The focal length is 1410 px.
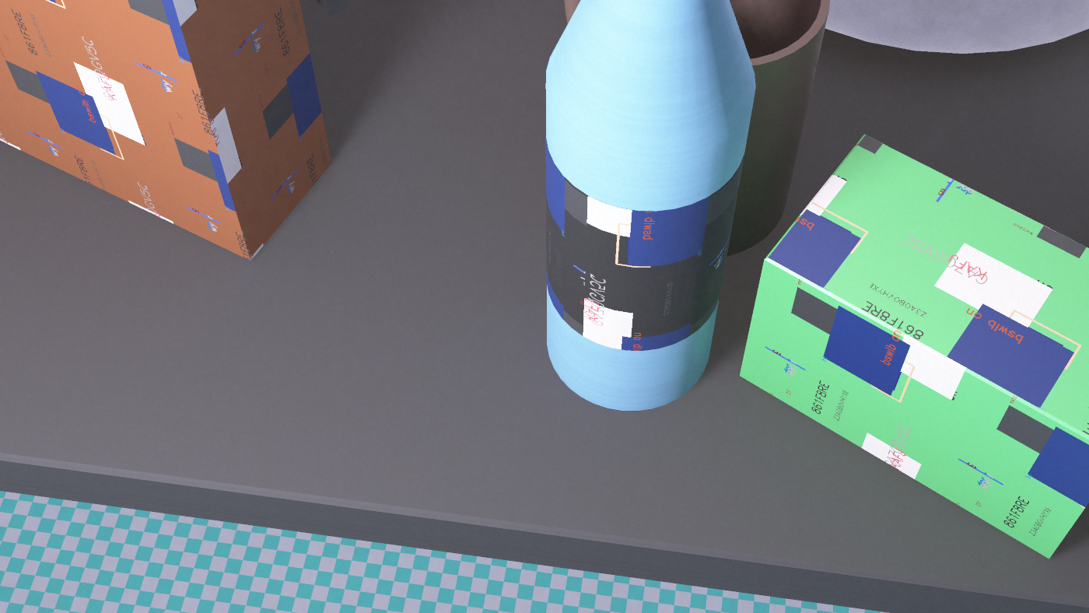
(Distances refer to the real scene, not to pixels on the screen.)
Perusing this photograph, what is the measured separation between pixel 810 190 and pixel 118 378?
0.272 meters

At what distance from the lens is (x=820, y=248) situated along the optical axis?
45.2 cm

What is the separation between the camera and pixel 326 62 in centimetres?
59.7

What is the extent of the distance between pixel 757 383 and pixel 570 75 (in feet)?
0.536

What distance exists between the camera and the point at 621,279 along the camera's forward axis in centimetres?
43.6

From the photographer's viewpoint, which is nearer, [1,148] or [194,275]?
[194,275]

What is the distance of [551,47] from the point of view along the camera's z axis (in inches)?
23.69

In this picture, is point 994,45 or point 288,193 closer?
point 288,193

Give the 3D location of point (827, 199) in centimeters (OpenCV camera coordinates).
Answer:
(9.3, -3.5, 46.3)

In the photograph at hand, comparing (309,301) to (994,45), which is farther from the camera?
(994,45)

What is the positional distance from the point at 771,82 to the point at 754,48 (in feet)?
0.243

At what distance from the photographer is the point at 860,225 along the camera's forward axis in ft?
1.498

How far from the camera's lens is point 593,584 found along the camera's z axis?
1.468m

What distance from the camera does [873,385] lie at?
46.1 cm

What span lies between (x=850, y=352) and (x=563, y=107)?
0.434ft

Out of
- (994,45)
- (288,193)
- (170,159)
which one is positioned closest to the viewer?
(170,159)

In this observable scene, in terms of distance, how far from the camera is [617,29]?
369 millimetres

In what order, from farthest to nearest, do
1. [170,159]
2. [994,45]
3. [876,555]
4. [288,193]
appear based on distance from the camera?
[994,45]
[288,193]
[170,159]
[876,555]

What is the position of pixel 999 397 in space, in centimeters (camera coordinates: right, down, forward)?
(13.7, 2.7, 42.5)

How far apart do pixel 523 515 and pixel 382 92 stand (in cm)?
20.2

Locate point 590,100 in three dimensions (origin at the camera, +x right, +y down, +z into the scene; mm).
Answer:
(12, -56, 385)

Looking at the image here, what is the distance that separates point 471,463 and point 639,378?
6.5 cm

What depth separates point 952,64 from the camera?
59.5 centimetres
